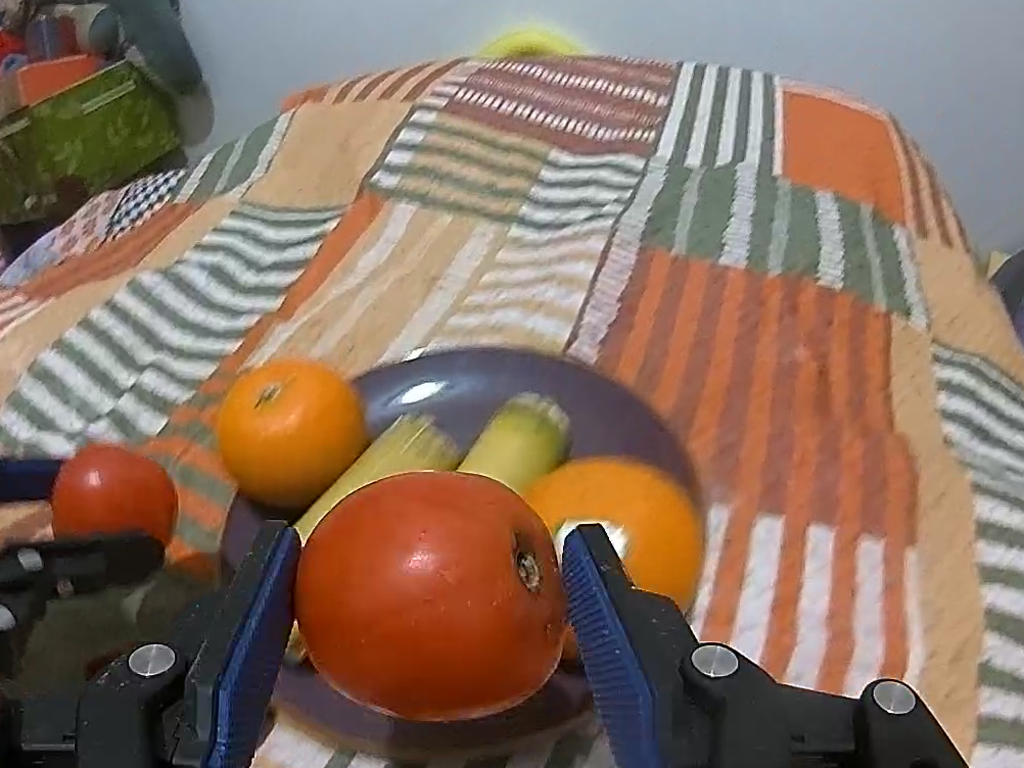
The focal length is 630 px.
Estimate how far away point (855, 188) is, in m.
0.390
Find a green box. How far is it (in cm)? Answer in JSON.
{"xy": [107, 127], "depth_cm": 131.4}
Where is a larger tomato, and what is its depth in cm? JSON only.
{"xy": [431, 596], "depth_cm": 9.4}
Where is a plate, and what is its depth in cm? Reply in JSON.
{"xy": [459, 389], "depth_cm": 29.2}
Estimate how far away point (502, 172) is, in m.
0.454
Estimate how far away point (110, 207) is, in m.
0.939
